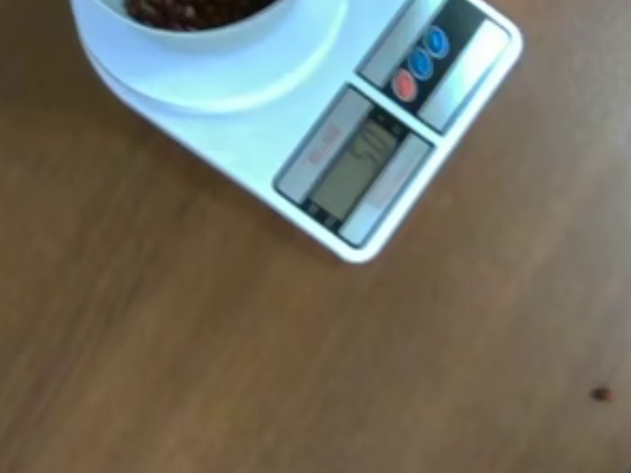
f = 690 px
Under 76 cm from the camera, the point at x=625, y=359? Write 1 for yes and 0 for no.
1
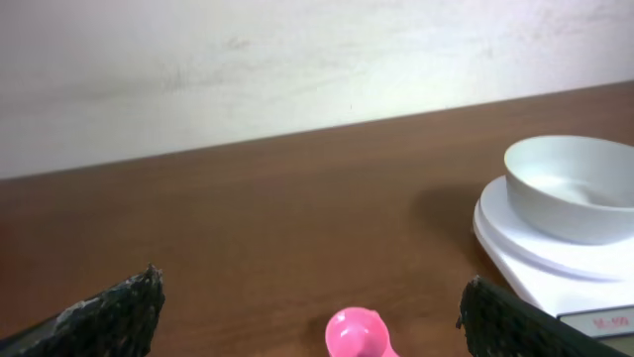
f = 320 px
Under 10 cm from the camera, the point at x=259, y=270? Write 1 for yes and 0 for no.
0
